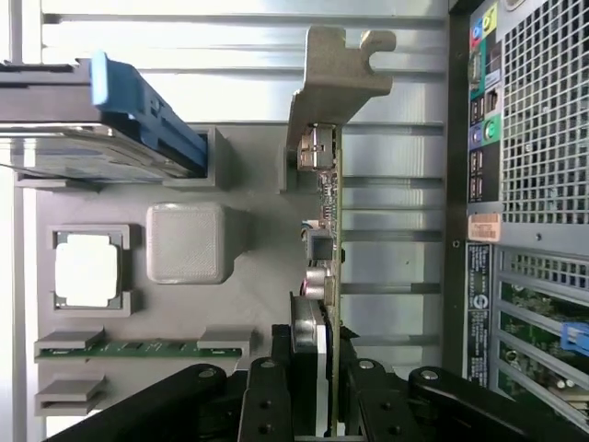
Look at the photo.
In the comparison between the spot at pixel <505, 136> and the spot at pixel <416, 42>, the closer to the camera is the spot at pixel <505, 136>.
Comparing the spot at pixel <459, 29> with the spot at pixel <207, 366>, the object at greater depth is the spot at pixel <459, 29>.
Between the spot at pixel <148, 349> and the spot at pixel <138, 137>, the one that lies farther from the camera is the spot at pixel <148, 349>.
Relative to the camera, the spot at pixel <533, 125> sits at a depth of 19 centimeters.
